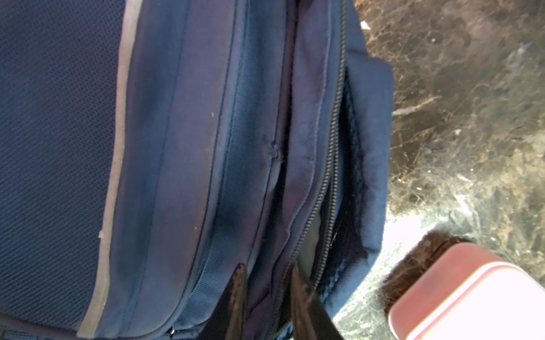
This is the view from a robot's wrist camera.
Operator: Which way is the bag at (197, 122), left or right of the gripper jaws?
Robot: left
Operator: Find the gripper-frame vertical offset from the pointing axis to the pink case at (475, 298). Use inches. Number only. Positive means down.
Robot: 1.3
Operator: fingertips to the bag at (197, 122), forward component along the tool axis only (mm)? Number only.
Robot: 30
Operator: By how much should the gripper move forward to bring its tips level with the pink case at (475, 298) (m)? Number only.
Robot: 0.007
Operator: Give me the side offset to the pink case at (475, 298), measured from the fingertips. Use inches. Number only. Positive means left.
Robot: -5.0
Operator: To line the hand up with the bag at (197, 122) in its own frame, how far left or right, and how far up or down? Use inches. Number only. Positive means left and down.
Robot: (1.3, -2.5)
